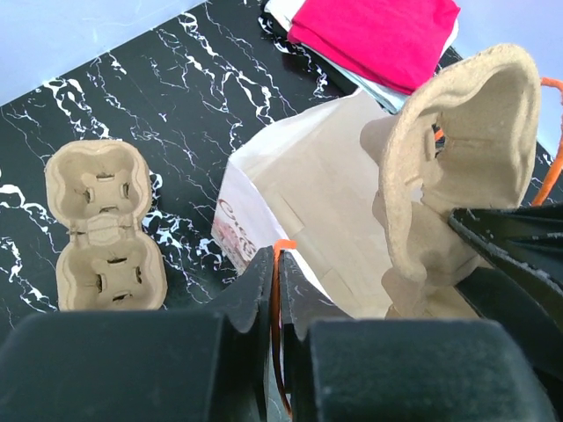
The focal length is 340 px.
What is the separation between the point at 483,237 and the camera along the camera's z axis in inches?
6.63

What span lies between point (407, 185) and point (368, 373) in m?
0.181

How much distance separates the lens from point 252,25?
559 millimetres

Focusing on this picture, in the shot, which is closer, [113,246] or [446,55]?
[113,246]

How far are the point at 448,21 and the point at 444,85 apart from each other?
0.579 m

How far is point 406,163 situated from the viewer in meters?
0.194

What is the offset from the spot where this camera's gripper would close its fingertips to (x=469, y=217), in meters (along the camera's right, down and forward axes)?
(0.102, -0.017, 0.033)

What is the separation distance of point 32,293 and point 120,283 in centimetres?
11.0

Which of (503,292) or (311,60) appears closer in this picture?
(503,292)

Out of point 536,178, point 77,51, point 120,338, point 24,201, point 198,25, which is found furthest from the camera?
point 536,178

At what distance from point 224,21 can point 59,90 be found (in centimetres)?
27.0

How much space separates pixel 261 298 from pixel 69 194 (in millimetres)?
382

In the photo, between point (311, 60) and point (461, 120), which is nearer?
point (461, 120)

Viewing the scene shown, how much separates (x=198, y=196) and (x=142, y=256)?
118mm

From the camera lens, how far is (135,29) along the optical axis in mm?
502

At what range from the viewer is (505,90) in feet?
0.529

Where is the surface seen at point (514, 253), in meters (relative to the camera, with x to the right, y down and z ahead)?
(0.105, 0.018, 0.154)

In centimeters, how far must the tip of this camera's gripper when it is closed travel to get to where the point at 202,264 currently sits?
32.8

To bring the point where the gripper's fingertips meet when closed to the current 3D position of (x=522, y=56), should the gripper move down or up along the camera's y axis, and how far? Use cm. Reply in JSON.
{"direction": "up", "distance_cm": 8.8}

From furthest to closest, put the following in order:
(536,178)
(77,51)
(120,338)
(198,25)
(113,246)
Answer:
(536,178) > (198,25) > (77,51) > (113,246) > (120,338)

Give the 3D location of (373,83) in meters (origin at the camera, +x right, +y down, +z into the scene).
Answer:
(0.145, -0.209, 0.547)

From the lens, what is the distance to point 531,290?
0.138m

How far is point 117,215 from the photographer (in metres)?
0.384

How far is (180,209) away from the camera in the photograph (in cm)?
46.8

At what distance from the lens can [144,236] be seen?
387 mm

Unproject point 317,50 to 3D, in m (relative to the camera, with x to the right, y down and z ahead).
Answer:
(0.054, -0.256, 0.532)

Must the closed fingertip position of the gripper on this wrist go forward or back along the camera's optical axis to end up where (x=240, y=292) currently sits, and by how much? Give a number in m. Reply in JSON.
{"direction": "back", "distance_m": 0.055}
